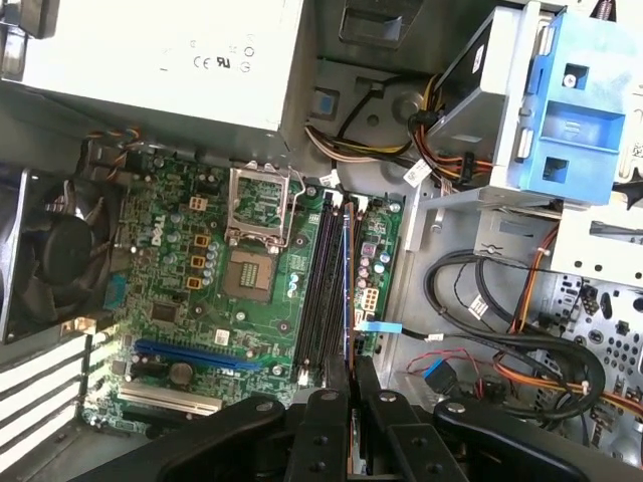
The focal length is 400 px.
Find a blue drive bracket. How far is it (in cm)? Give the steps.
Position in the image: (568, 110)
Edges: (557, 195), (593, 19)
Size in pixels = √((593 − 557)² + (195 − 19)²) = 180 px
Physical size ≈ 8.2 cm
Distance from the camera = focal length × physical size / size in pixels = 400 × 8.2 / 180 = 18.2 cm
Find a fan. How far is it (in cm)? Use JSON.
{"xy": [55, 251], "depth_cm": 23.2}
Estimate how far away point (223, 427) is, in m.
0.10
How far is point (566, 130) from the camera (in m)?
0.18
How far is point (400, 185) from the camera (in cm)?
34.6
